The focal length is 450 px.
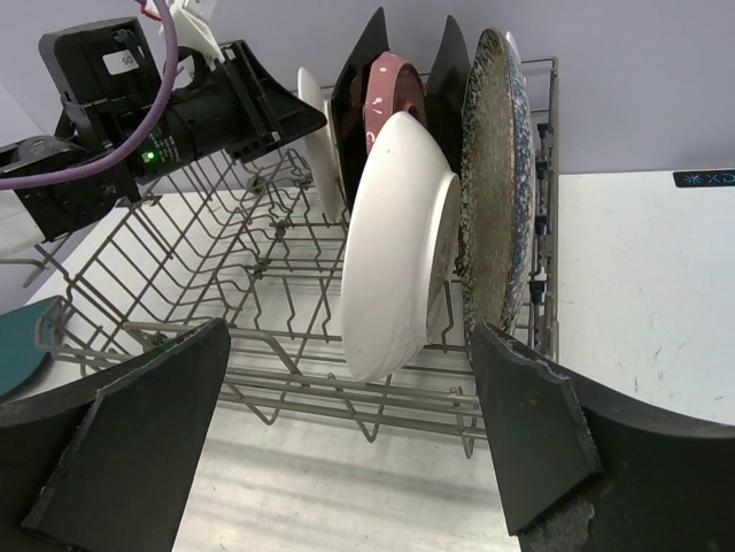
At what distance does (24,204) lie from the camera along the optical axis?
31.2cm

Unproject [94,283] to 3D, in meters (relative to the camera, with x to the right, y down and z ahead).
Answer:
(-0.460, 0.001, 0.751)

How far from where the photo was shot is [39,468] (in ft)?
0.208

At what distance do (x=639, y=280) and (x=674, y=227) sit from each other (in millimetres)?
98

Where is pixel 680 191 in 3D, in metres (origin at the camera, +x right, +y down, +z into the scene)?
(0.396, -0.115, 0.564)

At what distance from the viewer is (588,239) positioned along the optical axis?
1.800 ft

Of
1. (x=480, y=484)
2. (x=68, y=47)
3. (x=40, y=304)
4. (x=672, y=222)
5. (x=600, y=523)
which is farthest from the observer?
(x=40, y=304)

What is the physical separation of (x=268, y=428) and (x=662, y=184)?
0.575 m

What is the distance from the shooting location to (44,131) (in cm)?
83.2

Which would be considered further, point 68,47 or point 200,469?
point 200,469

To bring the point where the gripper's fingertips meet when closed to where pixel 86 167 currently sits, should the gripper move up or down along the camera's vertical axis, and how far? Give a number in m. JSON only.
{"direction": "up", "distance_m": 0.100}

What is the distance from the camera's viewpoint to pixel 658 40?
1.632ft

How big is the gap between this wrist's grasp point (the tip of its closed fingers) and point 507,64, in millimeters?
204

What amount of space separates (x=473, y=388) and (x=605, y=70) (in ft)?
1.339

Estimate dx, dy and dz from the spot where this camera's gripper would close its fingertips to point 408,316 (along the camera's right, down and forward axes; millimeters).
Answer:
(29, 3, 109)

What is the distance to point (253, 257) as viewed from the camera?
2.252ft

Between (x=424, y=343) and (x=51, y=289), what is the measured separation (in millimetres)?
758

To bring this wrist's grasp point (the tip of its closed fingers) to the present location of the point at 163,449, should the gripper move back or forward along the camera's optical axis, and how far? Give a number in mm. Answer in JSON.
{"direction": "back", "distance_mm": 47}

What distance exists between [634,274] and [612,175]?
184 mm

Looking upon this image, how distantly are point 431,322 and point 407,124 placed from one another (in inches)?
4.95

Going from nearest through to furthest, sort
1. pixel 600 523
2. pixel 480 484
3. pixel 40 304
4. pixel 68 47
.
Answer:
pixel 600 523 < pixel 68 47 < pixel 480 484 < pixel 40 304

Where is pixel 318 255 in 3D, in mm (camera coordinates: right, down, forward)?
(-68, -37, 621)

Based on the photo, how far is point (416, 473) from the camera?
1.366ft

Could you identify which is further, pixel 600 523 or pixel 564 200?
pixel 564 200

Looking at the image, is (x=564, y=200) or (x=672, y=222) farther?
(x=564, y=200)

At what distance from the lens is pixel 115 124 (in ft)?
1.117

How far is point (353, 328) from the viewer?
0.780 ft
